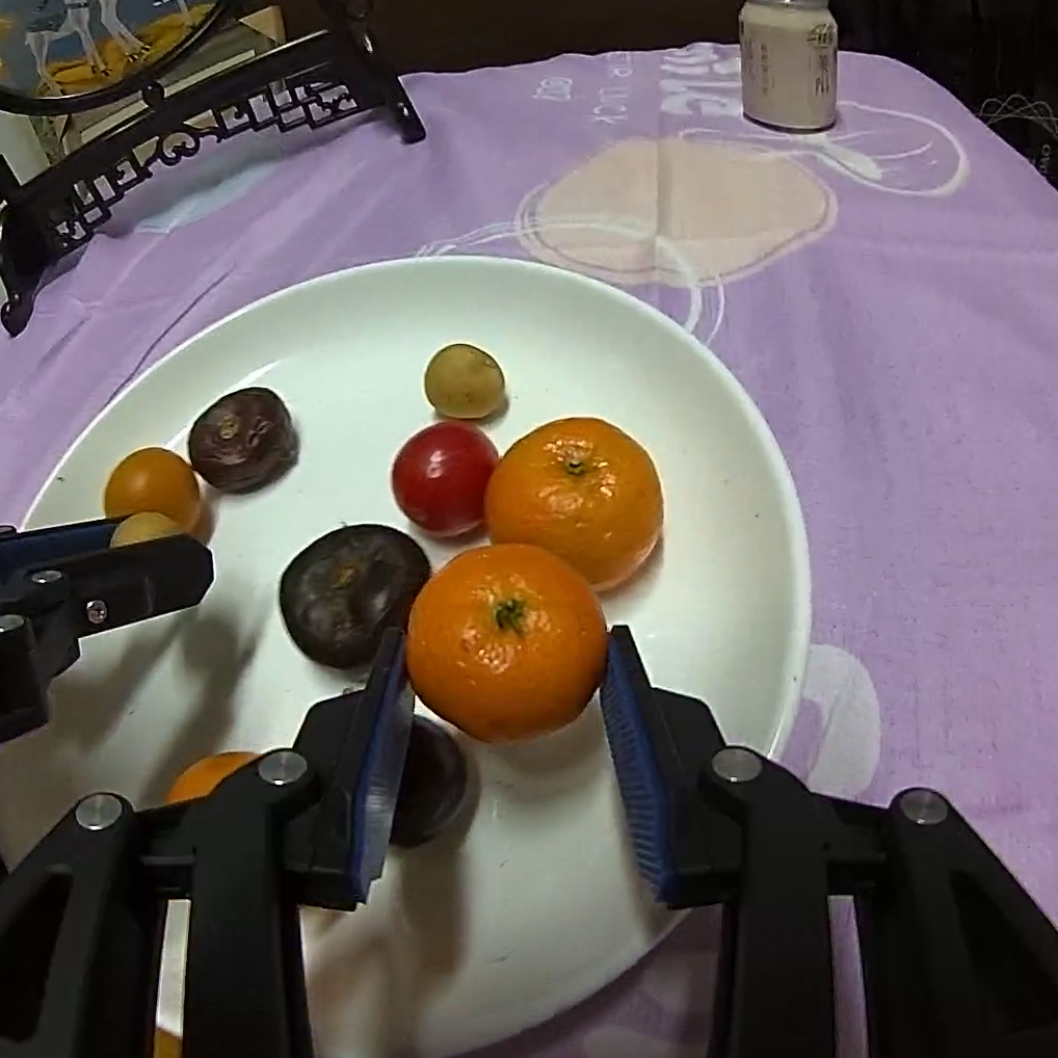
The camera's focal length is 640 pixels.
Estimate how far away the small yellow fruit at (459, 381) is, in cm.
20.8
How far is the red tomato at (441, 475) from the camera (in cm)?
17.6
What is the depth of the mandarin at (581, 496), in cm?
16.0
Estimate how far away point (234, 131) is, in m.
0.445
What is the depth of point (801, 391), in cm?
20.1
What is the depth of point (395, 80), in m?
0.424
